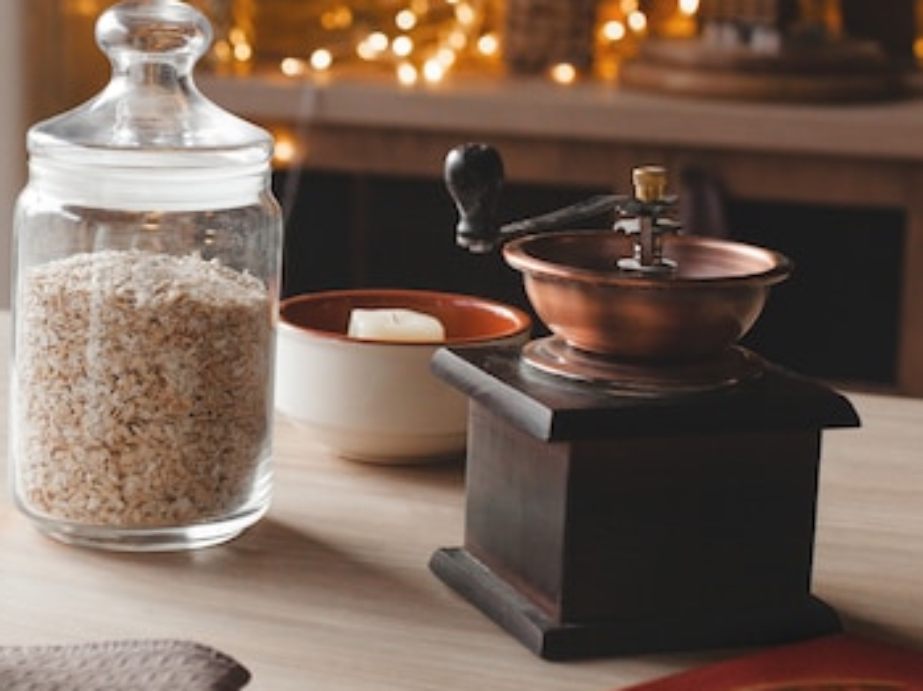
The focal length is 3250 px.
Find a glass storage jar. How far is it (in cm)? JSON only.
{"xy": [143, 304], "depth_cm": 137.3}
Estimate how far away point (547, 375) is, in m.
1.321
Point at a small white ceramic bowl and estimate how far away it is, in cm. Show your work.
Location: (381, 373)
Edges: (275, 386), (531, 333)
Apparent span = sqrt((531 - 275)^2 + (386 - 333)^2) = 261 px
True span: about 12.2 cm
Depth = focal length * true span / apparent span = 3250 * 12.2 / 261 = 151.9 cm
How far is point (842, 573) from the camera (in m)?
1.391
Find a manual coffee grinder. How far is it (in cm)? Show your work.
Location: (631, 436)
Edges: (494, 151), (684, 647)
Apparent span = sqrt((684 - 494)^2 + (647 - 151)^2) = 531 px
True span: about 21.3 cm
Depth = focal length * true span / apparent span = 3250 * 21.3 / 531 = 130.4 cm
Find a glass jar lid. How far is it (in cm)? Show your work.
Location: (151, 122)
Edges: (96, 32), (222, 204)
Apparent span = sqrt((222 - 96)^2 + (204 - 32)^2) = 213 px
True span: about 9.2 cm
Depth = focal length * true span / apparent span = 3250 * 9.2 / 213 = 140.4 cm
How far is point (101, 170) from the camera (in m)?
1.405
